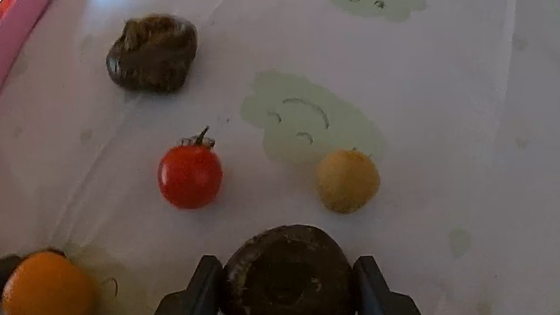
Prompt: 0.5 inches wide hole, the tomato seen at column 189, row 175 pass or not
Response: No.

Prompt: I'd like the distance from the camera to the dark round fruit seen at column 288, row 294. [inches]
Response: I'd say 4.0 inches.

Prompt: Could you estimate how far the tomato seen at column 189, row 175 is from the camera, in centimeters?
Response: Estimated at 12.4 centimeters.

